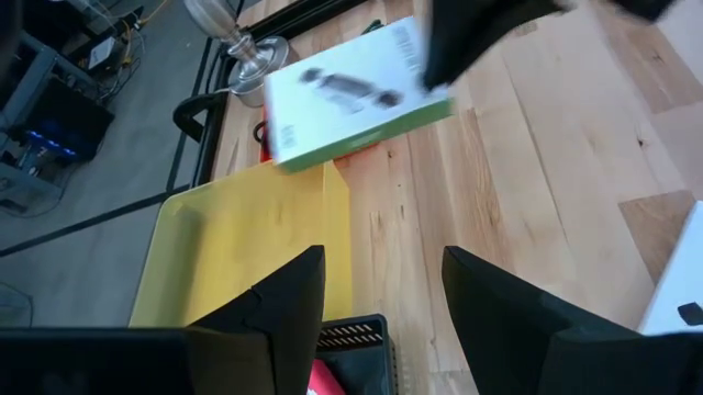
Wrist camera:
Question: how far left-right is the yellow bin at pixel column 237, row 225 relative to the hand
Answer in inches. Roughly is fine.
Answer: 7 to the left

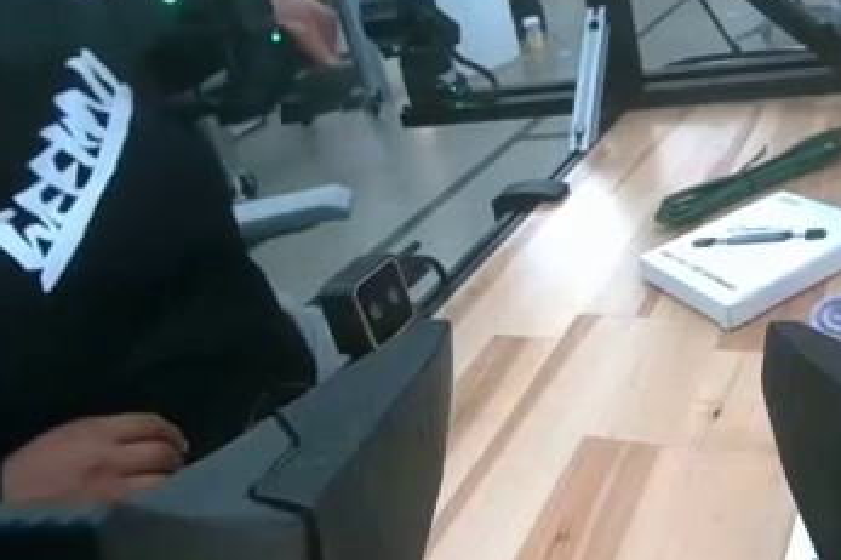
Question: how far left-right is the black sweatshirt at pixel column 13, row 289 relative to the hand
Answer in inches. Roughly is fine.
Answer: 11 to the left

